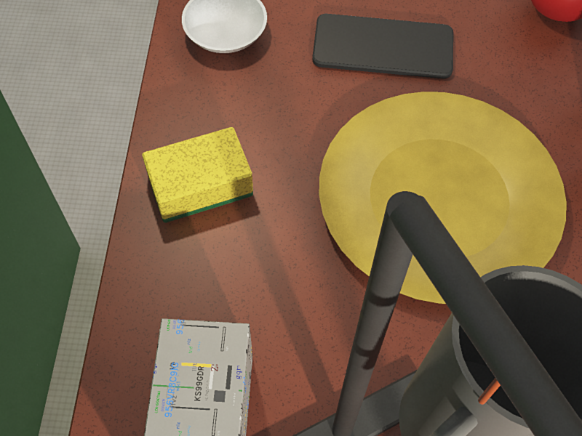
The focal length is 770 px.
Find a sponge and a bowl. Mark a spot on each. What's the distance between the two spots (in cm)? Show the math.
Sponge: pixel (198, 174), depth: about 69.4 cm
Bowl: pixel (224, 23), depth: about 82.8 cm
Gap across the image: about 17.0 cm
Depth gap = 82.8 - 69.4 = 13.4 cm
Distance = sqrt(gap across the image^2 + depth gap^2) = sqrt(17.0^2 + 13.4^2) = 21.6 cm
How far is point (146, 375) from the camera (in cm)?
64.4
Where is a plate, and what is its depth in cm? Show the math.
Pixel: (455, 174)
Opposite edges: (319, 183), (562, 184)
Span in the image = sqrt((562 - 319)^2 + (184 - 183)^2) = 243 px
Physical span: about 22.7 cm
Distance = focal length * physical span / span in the image = 770 * 22.7 / 243 = 71.9 cm
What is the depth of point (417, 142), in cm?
75.6
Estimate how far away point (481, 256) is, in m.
0.69
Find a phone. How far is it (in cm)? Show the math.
Pixel: (383, 46)
Opposite edges: (314, 39), (453, 52)
Span in the image = sqrt((453 - 314)^2 + (52 - 39)^2) = 140 px
Physical span: about 14.5 cm
Distance = focal length * physical span / span in the image = 770 * 14.5 / 140 = 79.8 cm
